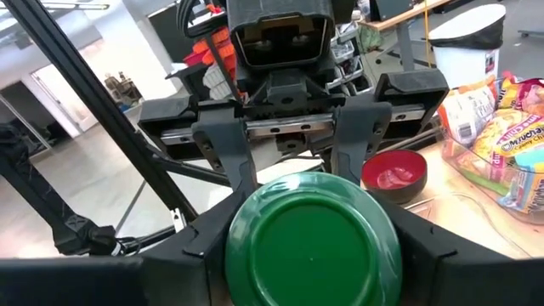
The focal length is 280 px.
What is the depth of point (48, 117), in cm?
490.2
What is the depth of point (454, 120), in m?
0.501
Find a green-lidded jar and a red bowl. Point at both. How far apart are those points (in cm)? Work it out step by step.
Green-lidded jar: at (312, 255), depth ≈ 7.0 cm
Red bowl: at (393, 178), depth ≈ 52.0 cm
Gap in the image plane ≈ 21.9 cm
Depth gap = 52.0 − 7.0 = 45.0 cm
Distance = √(gap in the image plane² + depth gap²) = √(21.9² + 45.0²) = 50.0 cm
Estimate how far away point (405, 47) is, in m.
2.266
